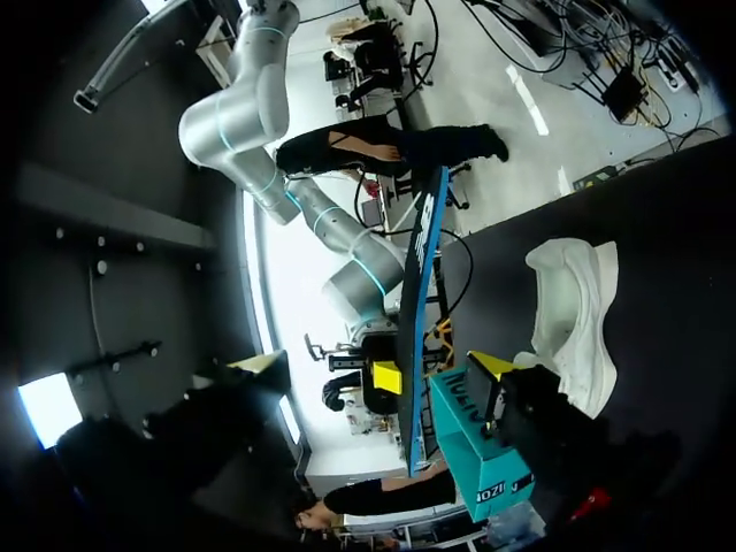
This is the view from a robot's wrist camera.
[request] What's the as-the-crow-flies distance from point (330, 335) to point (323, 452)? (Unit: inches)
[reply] 93.8 inches.
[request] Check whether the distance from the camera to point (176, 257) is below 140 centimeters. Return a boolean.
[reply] False
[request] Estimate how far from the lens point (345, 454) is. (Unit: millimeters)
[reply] 3310 millimeters.
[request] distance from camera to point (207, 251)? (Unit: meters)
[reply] 2.834 meters.
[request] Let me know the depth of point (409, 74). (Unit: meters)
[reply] 2.351 meters.
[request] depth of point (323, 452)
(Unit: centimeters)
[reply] 340.8 centimeters.
